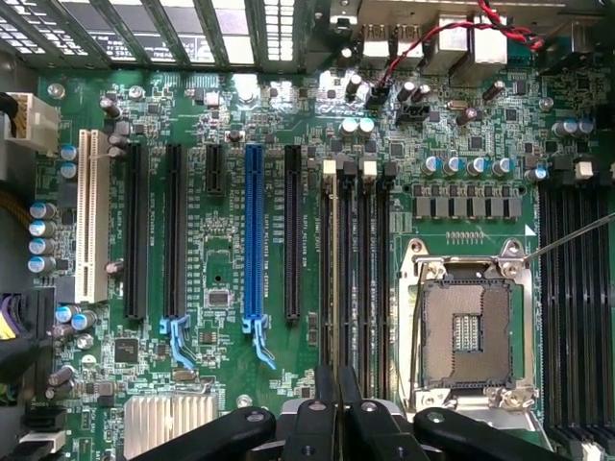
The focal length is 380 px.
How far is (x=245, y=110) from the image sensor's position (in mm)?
207

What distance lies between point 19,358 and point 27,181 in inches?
3.91

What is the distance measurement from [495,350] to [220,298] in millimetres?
153

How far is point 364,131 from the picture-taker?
202mm

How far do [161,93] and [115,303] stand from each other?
0.116m

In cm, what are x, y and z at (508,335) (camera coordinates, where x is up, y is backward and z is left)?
(-5.6, -20.8, -11.2)

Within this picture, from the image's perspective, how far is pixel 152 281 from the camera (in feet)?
0.655

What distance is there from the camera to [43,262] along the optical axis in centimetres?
18.9

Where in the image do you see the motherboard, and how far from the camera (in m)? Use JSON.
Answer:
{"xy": [231, 240], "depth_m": 0.204}

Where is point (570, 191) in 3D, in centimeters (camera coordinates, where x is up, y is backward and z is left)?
(2.4, -21.0, -14.8)

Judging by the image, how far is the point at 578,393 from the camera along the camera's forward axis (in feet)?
0.684

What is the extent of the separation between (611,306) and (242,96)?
0.238 metres

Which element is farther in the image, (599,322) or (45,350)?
(599,322)

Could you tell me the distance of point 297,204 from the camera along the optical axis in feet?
0.661

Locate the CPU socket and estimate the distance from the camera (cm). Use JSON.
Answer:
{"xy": [467, 331], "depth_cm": 20.8}

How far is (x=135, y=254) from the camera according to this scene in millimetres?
193

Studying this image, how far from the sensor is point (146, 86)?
0.670 feet

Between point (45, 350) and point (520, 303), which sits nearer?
point (45, 350)
